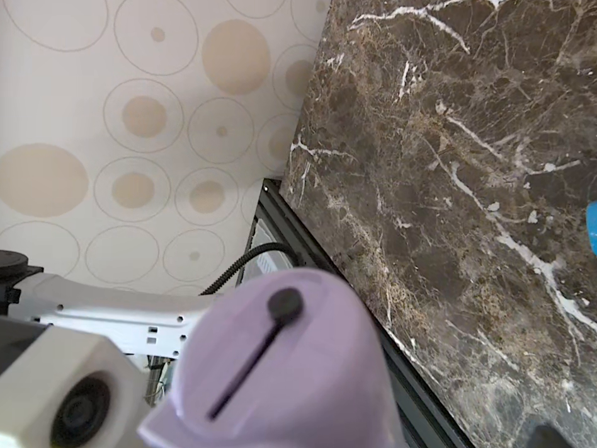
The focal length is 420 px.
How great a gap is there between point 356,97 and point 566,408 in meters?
0.40

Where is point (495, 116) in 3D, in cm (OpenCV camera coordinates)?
(17.8, -9.0, 35.1)

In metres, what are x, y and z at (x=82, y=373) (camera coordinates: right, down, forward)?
(-0.059, 0.039, 0.133)

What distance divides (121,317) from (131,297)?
3.5 centimetres

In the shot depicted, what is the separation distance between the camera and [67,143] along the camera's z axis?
645 millimetres

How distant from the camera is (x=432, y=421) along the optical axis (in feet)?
1.32

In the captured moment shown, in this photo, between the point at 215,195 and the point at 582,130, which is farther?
the point at 215,195

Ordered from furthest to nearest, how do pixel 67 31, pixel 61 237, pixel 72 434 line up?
pixel 61 237 → pixel 67 31 → pixel 72 434

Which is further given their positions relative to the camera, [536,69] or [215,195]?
[215,195]

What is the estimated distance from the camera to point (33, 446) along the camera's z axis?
0.12m

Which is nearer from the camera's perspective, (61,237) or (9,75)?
(9,75)

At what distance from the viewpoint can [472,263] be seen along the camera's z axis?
0.37 m

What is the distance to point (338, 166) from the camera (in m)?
0.57

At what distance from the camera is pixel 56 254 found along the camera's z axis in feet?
2.34

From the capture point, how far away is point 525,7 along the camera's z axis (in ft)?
1.07

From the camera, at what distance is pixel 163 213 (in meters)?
0.74

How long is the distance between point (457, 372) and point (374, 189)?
0.22 m

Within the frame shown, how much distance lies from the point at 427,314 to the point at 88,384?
340mm

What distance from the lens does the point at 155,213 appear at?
0.74 metres

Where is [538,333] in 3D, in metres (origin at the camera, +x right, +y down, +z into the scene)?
(0.189, 0.080, 0.307)

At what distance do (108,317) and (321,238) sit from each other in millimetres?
274

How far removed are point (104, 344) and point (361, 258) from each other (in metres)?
0.40

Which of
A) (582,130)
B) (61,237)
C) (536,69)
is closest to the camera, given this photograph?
(582,130)
